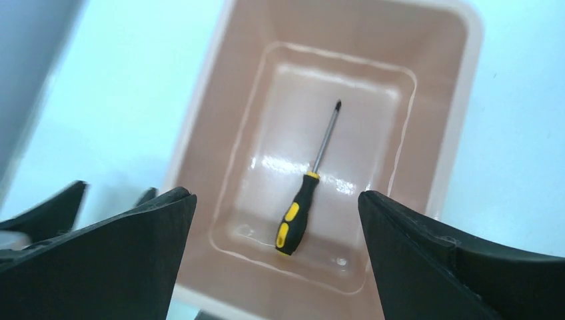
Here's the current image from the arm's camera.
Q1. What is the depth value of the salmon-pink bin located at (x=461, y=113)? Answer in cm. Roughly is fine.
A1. 22

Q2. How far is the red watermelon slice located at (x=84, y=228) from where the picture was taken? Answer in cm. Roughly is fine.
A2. Can't see any red watermelon slice

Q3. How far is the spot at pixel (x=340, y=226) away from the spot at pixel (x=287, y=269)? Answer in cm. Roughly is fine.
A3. 8

